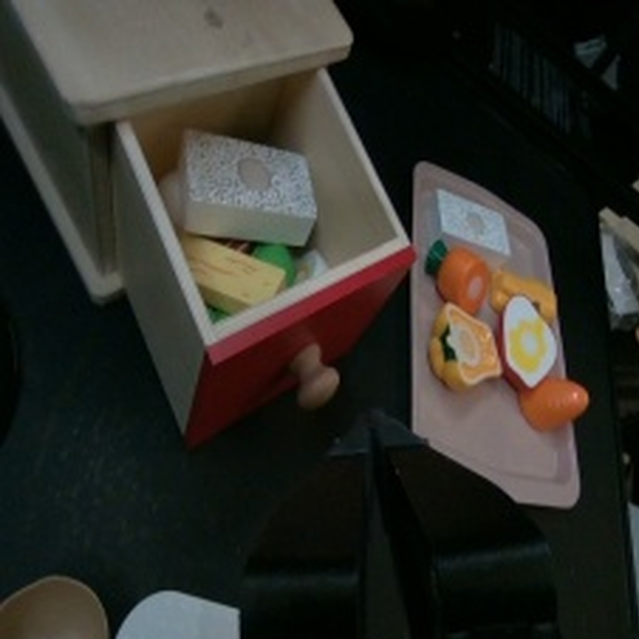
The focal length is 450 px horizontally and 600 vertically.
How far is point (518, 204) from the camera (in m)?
0.46
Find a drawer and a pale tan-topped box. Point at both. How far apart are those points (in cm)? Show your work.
Drawer: at (213, 374), depth ≈ 17.1 cm
Pale tan-topped box: at (100, 103), depth ≈ 16.5 cm
Difference across the image ≈ 8.7 cm
Depth difference = 17.1 - 16.5 = 0.6 cm
Distance = √(difference across the image² + depth difference²) = √(8.7² + 0.6²) = 8.7 cm
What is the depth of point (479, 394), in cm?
34.2
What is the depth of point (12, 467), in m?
0.20
